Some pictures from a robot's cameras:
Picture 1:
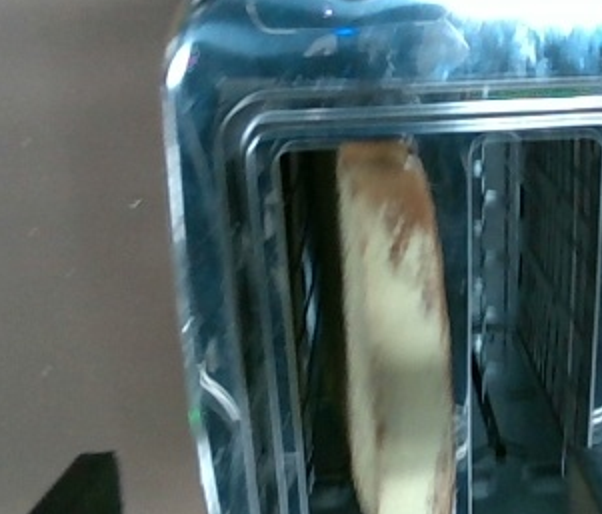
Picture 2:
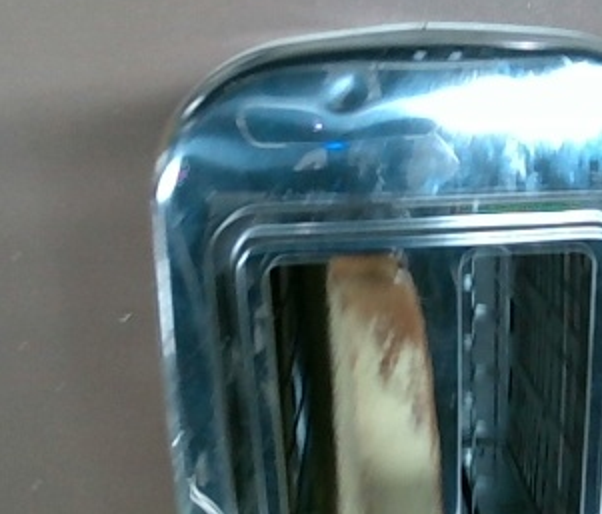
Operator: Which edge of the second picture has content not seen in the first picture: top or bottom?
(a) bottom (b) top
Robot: b
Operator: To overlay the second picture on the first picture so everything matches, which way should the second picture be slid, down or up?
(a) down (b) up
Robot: b
